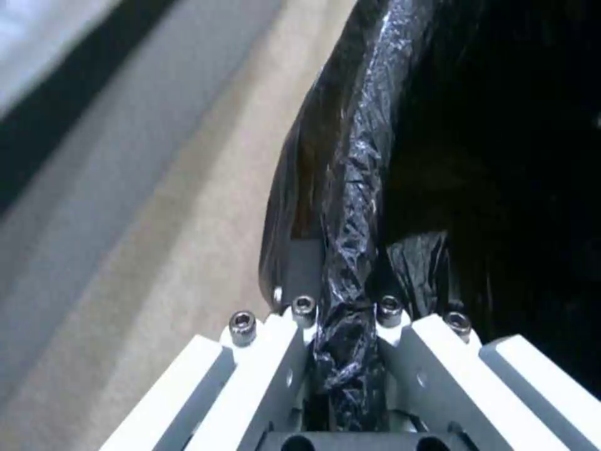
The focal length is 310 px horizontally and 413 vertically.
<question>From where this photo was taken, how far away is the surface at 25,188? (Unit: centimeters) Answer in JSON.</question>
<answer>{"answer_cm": 31}</answer>
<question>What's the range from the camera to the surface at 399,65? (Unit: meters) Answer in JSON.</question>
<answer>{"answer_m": 0.12}</answer>
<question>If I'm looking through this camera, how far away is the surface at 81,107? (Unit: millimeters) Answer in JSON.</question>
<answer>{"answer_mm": 335}</answer>
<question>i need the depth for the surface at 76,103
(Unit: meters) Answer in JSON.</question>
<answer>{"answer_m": 0.32}</answer>
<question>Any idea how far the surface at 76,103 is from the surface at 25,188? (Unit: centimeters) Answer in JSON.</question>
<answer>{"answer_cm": 8}</answer>
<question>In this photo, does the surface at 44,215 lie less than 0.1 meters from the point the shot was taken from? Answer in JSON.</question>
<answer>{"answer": false}</answer>
